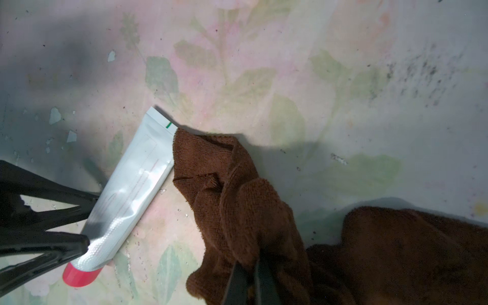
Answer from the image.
1. Width across the toothpaste tube, please. [centimetres]
I'd put it at 4.5 centimetres.
2. Which is at a greater distance from the camera, the brown cloth or the toothpaste tube?
Farther: the toothpaste tube
3. Longest visible extent of the toothpaste tube? [centimetres]
Best guess, 17.0 centimetres.
